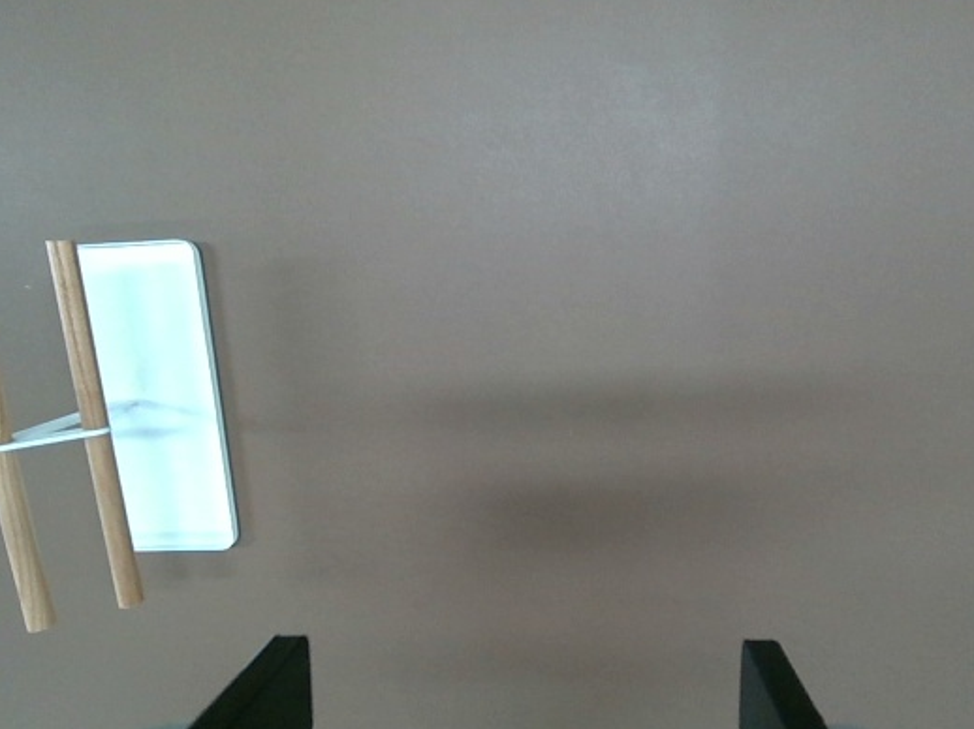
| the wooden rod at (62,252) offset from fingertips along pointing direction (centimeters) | 27 |
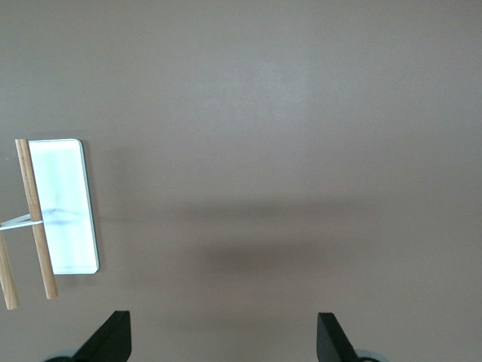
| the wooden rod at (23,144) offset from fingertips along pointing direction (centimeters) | 27 |
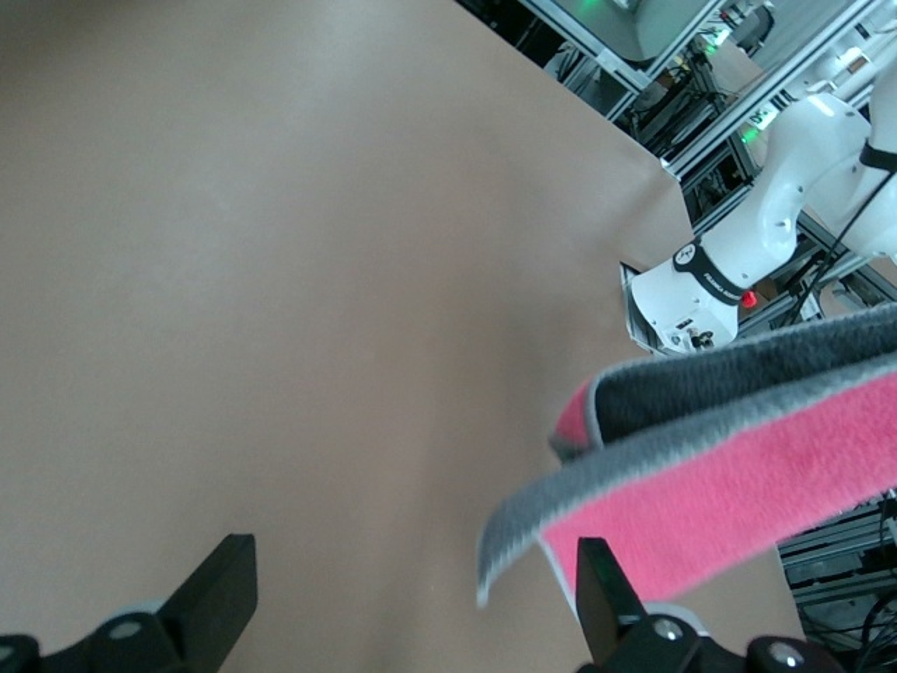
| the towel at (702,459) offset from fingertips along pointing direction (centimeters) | 6 |
